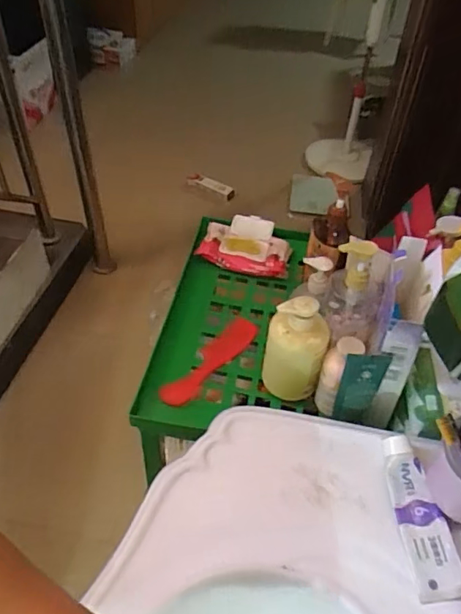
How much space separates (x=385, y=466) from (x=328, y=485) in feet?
0.24

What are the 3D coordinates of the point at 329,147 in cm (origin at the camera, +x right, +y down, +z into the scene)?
(50.8, -82.0, 247.9)

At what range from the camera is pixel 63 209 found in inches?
69.64

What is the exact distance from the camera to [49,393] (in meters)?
1.63

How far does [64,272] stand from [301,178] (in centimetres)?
113.3

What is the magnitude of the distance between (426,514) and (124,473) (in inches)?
42.26

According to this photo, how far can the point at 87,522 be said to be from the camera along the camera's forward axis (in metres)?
1.40

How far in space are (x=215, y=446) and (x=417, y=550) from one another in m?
0.25

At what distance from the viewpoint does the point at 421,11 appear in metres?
1.54

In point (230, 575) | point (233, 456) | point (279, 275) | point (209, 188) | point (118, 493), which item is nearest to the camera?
point (230, 575)

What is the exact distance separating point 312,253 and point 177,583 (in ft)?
1.65

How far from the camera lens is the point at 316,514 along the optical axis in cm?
57.6

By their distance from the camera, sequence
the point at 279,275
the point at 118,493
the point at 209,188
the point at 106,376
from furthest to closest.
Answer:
the point at 209,188
the point at 106,376
the point at 118,493
the point at 279,275

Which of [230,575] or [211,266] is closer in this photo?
[230,575]

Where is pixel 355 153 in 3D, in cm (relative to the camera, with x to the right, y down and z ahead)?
(60.0, -74.2, 232.6)

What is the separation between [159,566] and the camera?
0.54m

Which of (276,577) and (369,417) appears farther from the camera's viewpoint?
(369,417)

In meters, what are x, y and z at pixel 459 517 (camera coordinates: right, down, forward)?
(0.251, 0.229, 0.550)

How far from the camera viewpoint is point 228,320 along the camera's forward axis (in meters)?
0.91

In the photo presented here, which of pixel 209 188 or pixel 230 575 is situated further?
pixel 209 188

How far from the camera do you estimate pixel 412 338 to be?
0.59 meters

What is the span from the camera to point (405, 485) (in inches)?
22.97

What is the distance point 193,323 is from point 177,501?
36.8cm
